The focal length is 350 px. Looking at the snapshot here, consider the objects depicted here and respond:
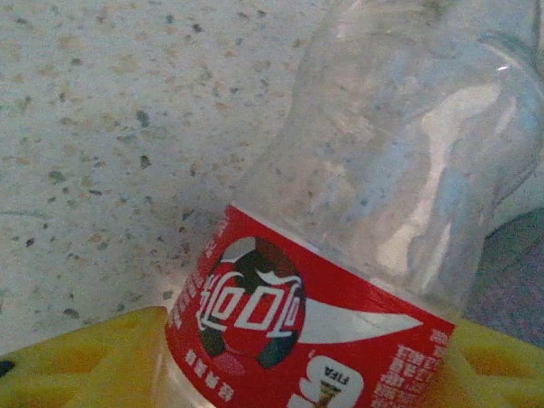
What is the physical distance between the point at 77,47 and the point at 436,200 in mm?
93

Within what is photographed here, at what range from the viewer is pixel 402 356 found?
5.7 centimetres

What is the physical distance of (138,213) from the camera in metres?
0.10

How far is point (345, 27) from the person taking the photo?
0.11m

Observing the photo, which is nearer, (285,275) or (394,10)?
(285,275)

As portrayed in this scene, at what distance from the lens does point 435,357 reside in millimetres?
63

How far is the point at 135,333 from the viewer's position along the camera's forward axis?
75 millimetres

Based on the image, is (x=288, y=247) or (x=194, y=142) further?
(x=194, y=142)

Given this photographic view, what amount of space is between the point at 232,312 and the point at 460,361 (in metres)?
0.04

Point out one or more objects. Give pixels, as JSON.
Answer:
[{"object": "clear Coca-Cola bottle", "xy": [384, 163]}]

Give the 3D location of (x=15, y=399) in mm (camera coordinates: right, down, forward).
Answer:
(-43, 33, 59)

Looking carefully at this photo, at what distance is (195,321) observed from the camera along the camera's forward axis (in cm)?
6.7

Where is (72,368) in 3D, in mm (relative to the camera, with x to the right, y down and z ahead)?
(-41, 34, 73)

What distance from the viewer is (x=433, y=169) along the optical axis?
0.224 feet

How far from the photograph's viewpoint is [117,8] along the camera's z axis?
91 mm

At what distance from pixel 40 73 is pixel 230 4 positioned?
54 millimetres

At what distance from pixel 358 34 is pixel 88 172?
3.44 inches
